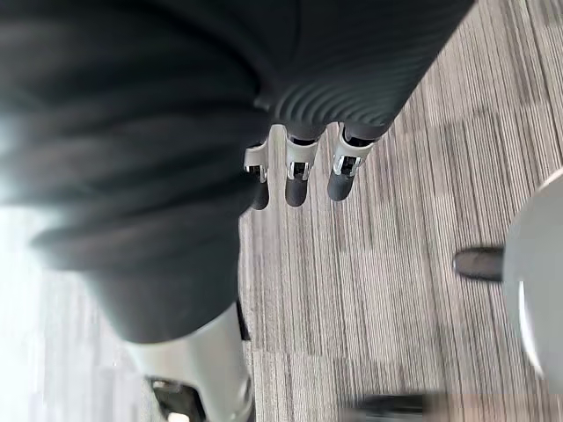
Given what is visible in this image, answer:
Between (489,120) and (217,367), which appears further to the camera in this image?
(489,120)

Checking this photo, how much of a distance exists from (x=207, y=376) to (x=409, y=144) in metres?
0.626

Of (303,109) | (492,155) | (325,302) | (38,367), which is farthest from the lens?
(38,367)

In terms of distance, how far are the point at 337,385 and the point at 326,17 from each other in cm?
68.8

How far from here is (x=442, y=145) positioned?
54.2cm

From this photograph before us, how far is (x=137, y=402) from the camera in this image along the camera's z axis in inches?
33.30

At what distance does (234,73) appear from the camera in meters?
0.049

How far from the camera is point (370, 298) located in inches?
22.82

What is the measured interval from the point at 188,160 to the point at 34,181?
2.4 centimetres

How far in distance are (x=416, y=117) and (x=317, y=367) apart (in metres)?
0.598

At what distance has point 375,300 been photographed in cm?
57.5

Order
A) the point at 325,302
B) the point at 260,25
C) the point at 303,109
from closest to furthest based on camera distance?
the point at 260,25 → the point at 303,109 → the point at 325,302

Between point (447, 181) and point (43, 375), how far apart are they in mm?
1639

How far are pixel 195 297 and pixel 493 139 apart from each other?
25.39 inches

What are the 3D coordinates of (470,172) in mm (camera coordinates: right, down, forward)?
(380, -95, 517)

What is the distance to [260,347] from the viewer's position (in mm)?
687

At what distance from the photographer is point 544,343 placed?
0.598 ft

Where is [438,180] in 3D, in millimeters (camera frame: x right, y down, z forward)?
(333, -83, 541)

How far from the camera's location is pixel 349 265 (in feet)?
1.986

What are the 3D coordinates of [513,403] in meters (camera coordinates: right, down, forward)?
(0.420, 0.321, 0.457)

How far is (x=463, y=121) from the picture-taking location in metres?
0.527

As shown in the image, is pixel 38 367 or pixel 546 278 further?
pixel 38 367

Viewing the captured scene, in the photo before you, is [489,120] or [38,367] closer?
[489,120]
